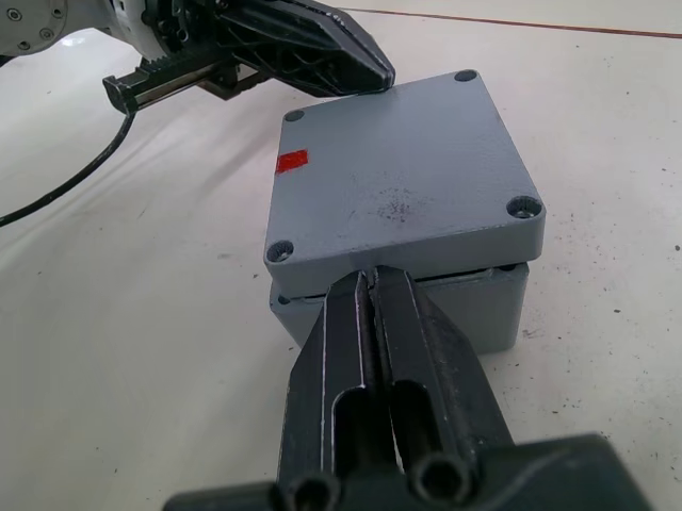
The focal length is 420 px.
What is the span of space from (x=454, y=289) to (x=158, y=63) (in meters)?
0.133

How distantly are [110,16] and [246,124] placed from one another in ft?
0.262

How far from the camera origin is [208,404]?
133 mm

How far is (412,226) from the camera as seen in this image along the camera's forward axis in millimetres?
98

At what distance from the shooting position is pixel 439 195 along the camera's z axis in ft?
0.338

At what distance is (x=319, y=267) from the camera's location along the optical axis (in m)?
0.100

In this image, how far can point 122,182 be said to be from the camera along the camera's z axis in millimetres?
220

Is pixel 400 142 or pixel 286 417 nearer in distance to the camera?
pixel 286 417

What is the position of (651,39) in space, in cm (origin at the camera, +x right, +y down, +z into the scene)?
(16.4, -11.5, 22.3)

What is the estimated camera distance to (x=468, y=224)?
9.4cm

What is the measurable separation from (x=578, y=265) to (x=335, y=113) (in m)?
0.096

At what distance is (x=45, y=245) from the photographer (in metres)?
0.199

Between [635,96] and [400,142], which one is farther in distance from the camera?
[635,96]

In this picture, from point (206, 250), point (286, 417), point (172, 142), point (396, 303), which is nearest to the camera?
point (286, 417)

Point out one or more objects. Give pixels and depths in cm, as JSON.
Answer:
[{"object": "box", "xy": [469, 310], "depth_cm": 10.9}, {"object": "lid", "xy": [401, 176], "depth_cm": 11.2}]

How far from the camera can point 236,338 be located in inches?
5.77

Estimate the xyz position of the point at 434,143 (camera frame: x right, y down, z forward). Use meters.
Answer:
(0.025, -0.031, 0.118)

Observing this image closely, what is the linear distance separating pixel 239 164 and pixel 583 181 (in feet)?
0.514
